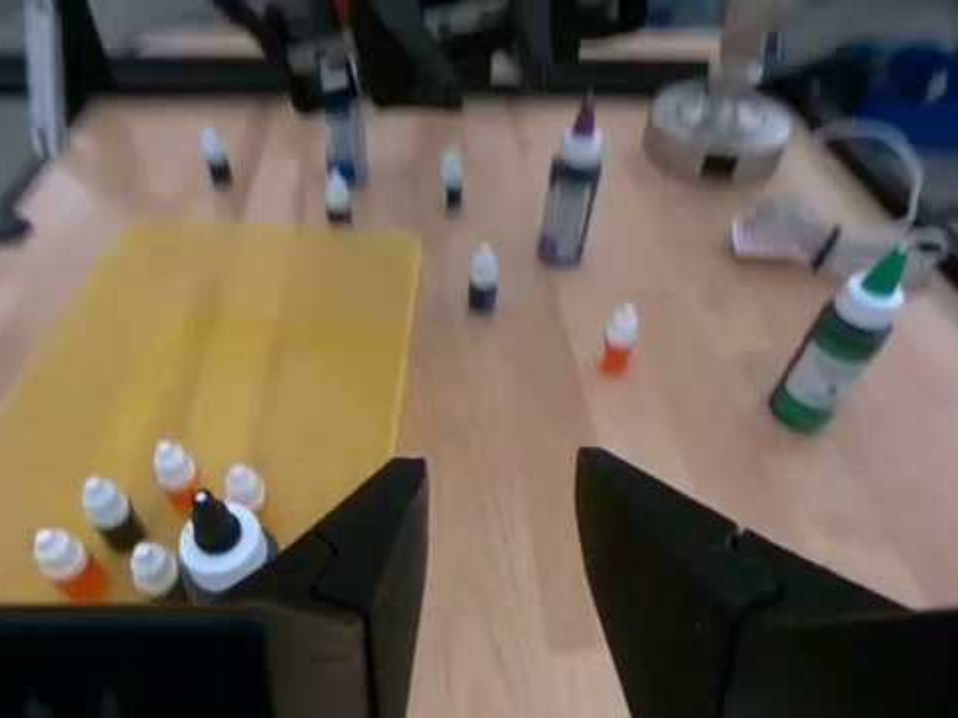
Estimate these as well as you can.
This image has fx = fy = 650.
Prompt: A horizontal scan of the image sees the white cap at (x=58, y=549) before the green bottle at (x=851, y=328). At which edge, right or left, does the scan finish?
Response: right

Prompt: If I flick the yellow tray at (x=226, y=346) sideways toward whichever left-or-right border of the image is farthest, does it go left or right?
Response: right

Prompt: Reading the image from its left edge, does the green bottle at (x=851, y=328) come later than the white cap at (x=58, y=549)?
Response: yes

